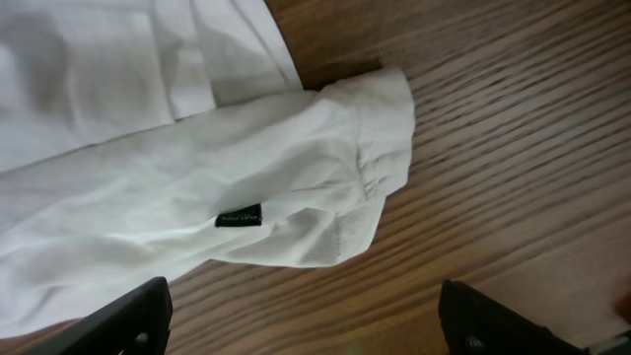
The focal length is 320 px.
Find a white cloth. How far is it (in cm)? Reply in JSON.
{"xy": [110, 208], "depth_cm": 10.6}
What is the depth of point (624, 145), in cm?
16.8
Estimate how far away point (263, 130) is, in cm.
10.5
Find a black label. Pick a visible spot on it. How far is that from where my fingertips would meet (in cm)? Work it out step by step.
Where the fingertips would meet: at (311, 294), depth ~ 9.5 cm
Black label: at (246, 217), depth ~ 11.8 cm
Ahead = object depth - fingertip depth = 11.8 - 9.5 = 2.3 cm
Right of the fingertips ~ -2.4 cm
Down from the fingertips ~ -2.0 cm
Straight-line distance = sqrt(ahead**2 + right**2 + down**2) = sqrt(2.3**2 + (-2.4)**2 + (-2.0)**2) = 3.9 cm
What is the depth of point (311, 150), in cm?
11.6
